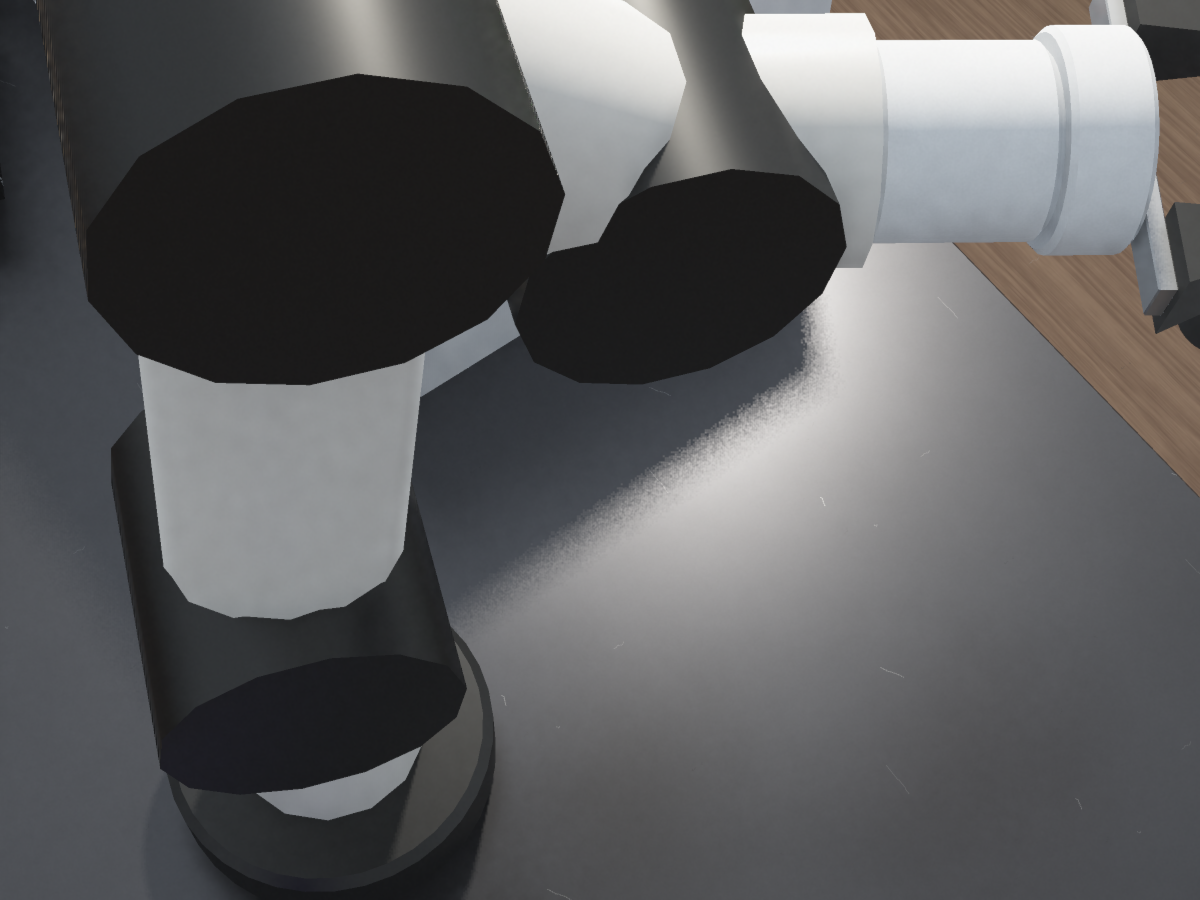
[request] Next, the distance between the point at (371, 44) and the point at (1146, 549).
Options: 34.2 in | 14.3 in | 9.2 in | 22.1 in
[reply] 22.1 in
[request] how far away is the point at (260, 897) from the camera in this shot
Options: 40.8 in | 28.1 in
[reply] 28.1 in
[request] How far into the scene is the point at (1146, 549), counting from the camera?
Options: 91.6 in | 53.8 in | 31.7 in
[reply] 31.7 in
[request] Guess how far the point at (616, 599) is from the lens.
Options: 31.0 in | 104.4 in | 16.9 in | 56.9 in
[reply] 31.0 in
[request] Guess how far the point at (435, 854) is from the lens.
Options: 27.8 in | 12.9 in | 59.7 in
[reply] 27.8 in
